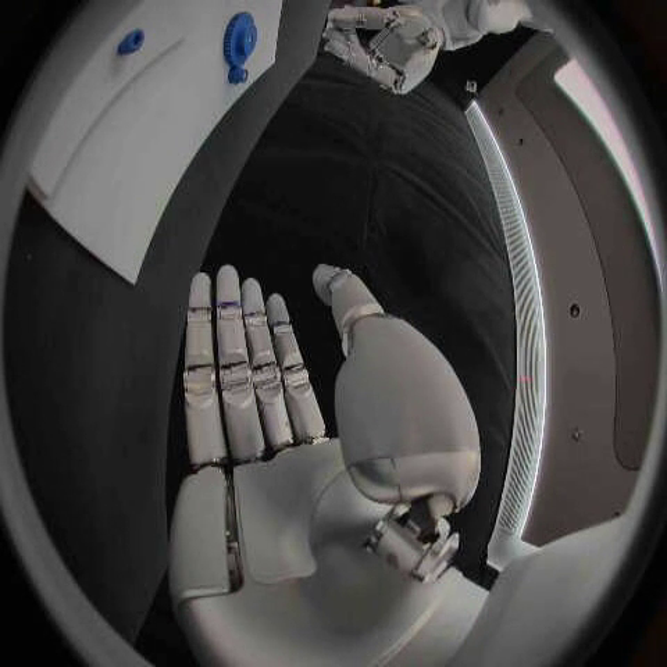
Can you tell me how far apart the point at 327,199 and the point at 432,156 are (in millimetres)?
1042

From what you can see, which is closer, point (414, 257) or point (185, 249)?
point (185, 249)

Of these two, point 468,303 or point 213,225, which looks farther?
point 468,303

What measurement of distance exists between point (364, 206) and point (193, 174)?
0.64 metres

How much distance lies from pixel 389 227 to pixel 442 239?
391mm

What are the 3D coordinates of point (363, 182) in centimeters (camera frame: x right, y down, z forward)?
(14.7, -50.4, 67.7)

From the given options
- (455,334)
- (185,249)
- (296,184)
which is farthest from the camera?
(455,334)

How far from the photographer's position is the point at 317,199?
59.5cm

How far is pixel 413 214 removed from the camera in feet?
2.59

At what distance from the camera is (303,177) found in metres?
0.59

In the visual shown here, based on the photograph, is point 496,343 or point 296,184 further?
point 496,343

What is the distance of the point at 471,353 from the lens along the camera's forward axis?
0.83 metres

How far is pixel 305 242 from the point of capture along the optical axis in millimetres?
555

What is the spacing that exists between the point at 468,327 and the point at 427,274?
374mm

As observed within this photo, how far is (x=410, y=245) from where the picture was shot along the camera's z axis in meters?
0.75

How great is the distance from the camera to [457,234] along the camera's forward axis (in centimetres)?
92.3

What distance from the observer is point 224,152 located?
212 mm

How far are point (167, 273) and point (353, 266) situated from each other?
21.45 inches

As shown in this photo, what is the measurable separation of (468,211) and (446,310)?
78.4cm

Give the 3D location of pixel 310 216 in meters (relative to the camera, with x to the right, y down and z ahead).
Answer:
(-0.059, -0.314, 0.577)

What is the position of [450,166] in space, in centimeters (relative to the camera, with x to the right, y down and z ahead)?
(95.2, -104.1, 104.2)

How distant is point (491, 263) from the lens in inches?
40.29

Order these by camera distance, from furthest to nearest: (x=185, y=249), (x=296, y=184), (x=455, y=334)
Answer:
(x=455, y=334) → (x=296, y=184) → (x=185, y=249)
